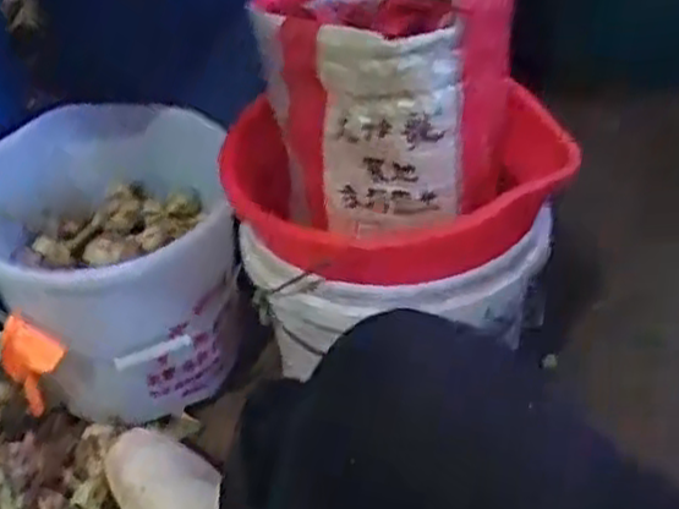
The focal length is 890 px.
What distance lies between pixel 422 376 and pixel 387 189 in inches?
9.12

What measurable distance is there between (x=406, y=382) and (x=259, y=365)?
0.41m

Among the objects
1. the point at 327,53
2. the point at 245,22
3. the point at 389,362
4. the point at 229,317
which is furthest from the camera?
the point at 229,317

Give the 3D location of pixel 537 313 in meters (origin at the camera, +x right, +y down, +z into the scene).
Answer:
(0.170, 0.051, 0.771)

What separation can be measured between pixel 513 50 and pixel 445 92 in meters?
0.09

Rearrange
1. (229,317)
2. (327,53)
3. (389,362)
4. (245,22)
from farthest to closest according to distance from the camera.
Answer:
(229,317) → (245,22) → (327,53) → (389,362)

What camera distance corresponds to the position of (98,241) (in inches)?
36.46

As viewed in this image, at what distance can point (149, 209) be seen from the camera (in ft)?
3.03

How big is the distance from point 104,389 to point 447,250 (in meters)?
0.40

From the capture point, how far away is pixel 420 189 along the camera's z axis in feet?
2.31

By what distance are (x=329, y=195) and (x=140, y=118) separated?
0.27 metres

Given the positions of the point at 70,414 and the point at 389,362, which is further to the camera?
the point at 70,414

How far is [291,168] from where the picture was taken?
2.597 feet

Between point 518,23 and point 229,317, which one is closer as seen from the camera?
point 518,23

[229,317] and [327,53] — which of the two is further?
[229,317]

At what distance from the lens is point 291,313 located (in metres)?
0.75

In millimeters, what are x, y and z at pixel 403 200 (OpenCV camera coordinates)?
(50, -43, 708)

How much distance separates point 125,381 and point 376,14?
0.42 metres

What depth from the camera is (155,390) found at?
0.87m

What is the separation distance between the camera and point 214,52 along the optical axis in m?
0.82

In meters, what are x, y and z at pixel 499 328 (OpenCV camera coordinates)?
(0.133, 0.062, 0.747)

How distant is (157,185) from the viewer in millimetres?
995

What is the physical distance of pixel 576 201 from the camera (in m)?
0.70
